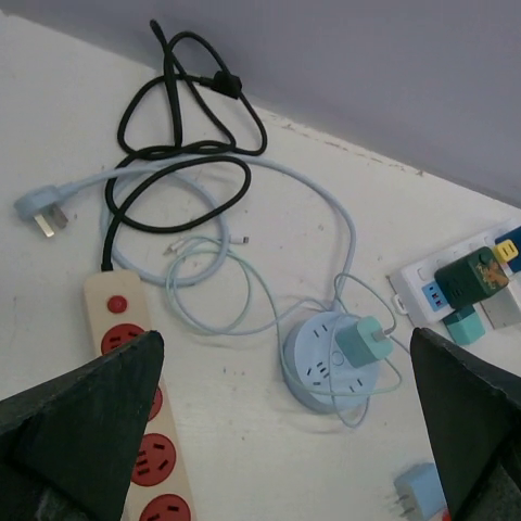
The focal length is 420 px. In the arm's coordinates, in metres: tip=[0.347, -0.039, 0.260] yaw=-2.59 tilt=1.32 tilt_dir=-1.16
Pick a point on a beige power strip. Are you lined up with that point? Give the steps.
Beige power strip: pixel (160, 496)
Where the gripper would land if it went straight down: (162, 406)
Offset right in the picture ≈ 0.006 m
Offset up in the picture ≈ -0.064 m
Picture right, in the arm's axes = (cos(yaw), sin(yaw)) = (cos(-2.59), sin(-2.59)) = (-0.852, -0.524)
Picture up, in the arm's axes = (-sin(yaw), cos(yaw)) = (0.524, -0.852)
Move = offset right × picture right + offset up × picture up = 0.006 × (-0.852, -0.524) + (-0.064) × (0.524, -0.852) = (-0.039, 0.051) m
Goal = tip + move = (0.347, -0.039) + (-0.039, 0.051) = (0.308, 0.012) m
Length of the move = √((-0.039)² + 0.051²) = 0.064 m
Lined up (within 0.02 m)? 0.064 ≥ 0.02, so no
